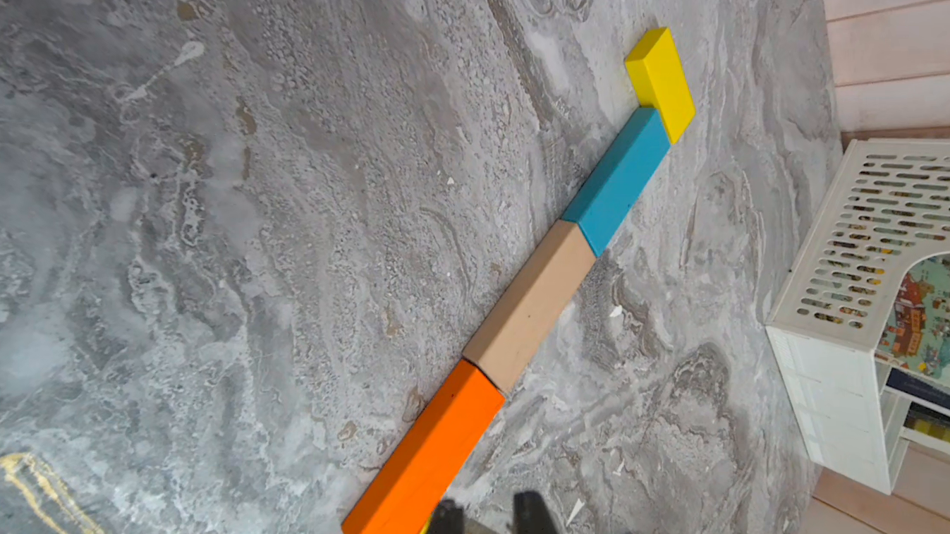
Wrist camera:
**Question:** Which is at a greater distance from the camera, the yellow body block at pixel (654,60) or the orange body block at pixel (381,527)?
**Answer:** The yellow body block.

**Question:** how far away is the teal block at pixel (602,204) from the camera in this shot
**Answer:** Roughly 27.0 cm.

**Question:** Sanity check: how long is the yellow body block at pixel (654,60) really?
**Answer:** Roughly 6.3 cm.

